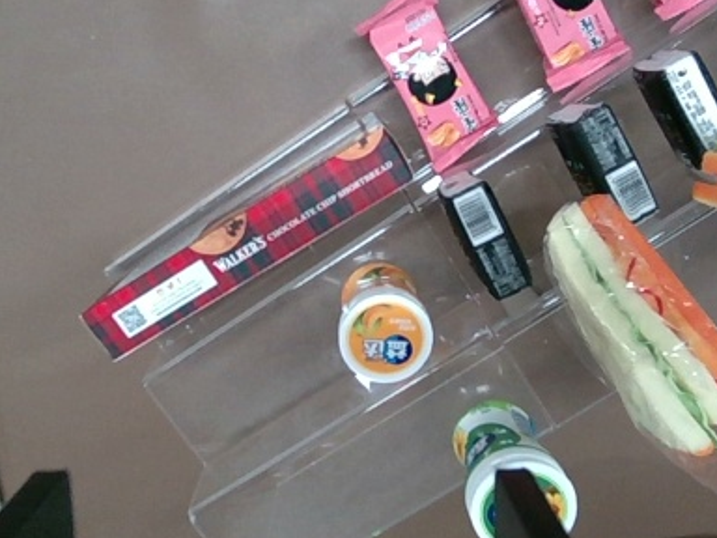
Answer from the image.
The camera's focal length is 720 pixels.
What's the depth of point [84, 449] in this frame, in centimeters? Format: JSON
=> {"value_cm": 62.3}
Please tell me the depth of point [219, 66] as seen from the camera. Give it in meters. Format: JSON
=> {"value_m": 0.547}
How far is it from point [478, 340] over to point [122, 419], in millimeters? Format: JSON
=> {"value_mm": 309}
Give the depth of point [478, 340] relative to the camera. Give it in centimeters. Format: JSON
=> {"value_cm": 56.3}
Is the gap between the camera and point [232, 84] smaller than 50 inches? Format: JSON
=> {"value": true}
